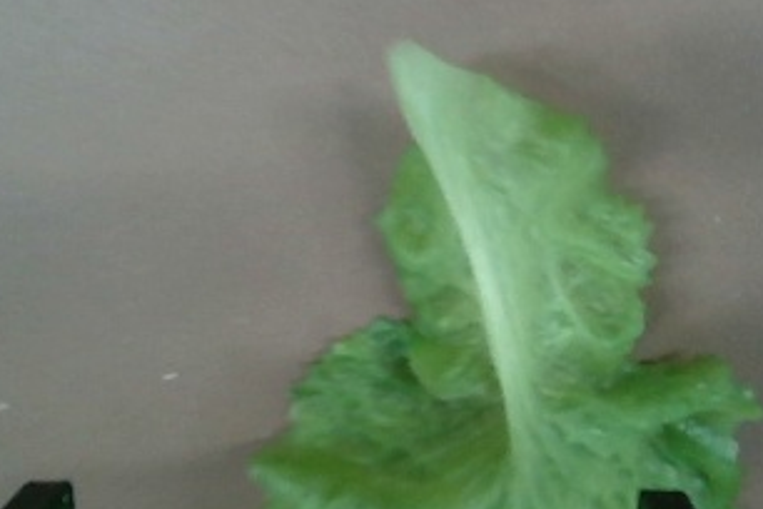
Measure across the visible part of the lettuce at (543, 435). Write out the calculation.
Physical span ≈ 10.1 cm
Opposite edges: (320, 359), (733, 500)
Span in pixels = sqrt((733 - 320)^2 + (500 - 359)^2) = 436 px
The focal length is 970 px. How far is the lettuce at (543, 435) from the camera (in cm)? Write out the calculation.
Distance from the camera = focal length * physical span / span in pixels = 970 * 10.1 / 436 = 22.5 cm
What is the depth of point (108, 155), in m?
0.22
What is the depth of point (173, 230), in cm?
22.2
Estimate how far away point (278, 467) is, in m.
0.22
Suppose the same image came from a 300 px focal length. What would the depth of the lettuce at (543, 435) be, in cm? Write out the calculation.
Distance from the camera = focal length * physical span / span in pixels = 300 * 10.1 / 436 = 6.9 cm
